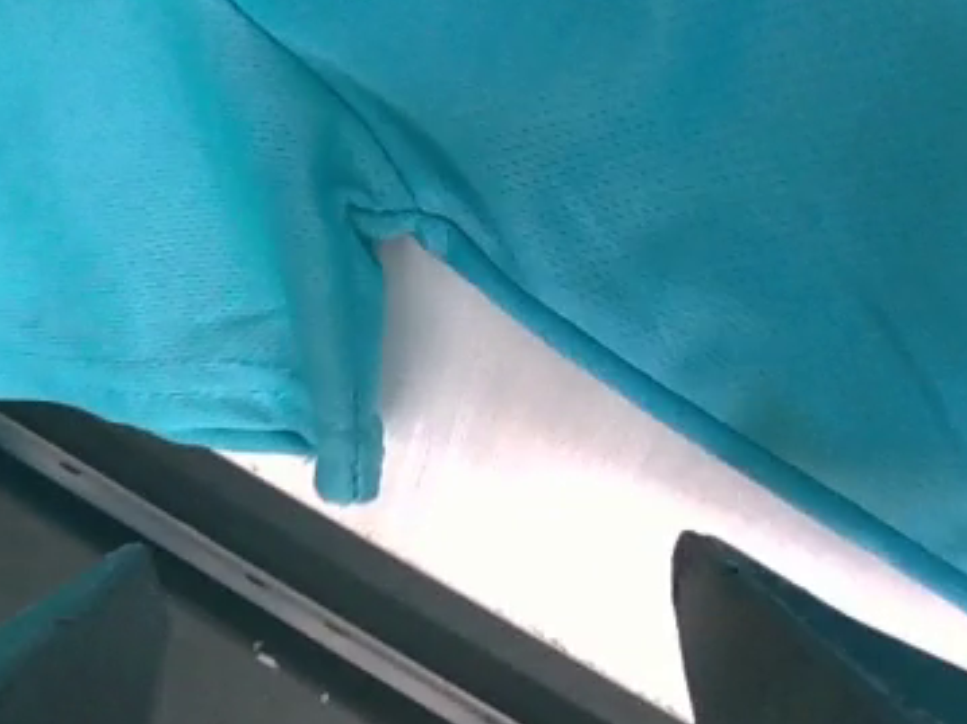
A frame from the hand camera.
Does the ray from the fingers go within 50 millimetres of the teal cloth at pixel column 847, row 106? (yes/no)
No
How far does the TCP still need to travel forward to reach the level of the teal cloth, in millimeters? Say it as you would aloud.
Thirty-five millimetres
